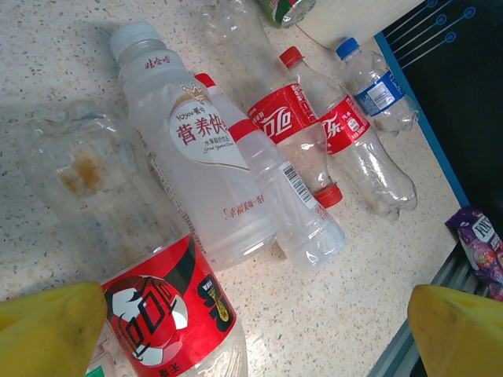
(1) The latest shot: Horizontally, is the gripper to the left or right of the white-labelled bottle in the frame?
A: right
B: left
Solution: A
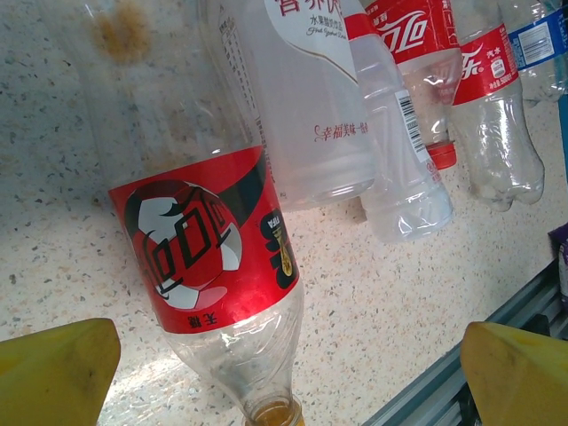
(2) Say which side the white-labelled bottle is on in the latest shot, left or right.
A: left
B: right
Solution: B
